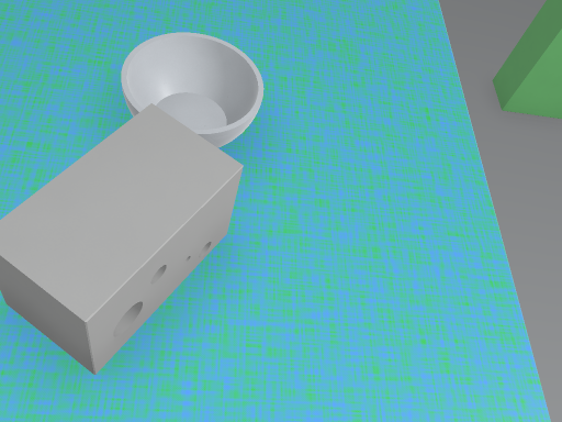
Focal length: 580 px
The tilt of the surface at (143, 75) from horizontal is 68°.
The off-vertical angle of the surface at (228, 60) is 13°.
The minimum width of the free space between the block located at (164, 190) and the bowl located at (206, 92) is 0.010 meters.
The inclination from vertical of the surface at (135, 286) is 0°.
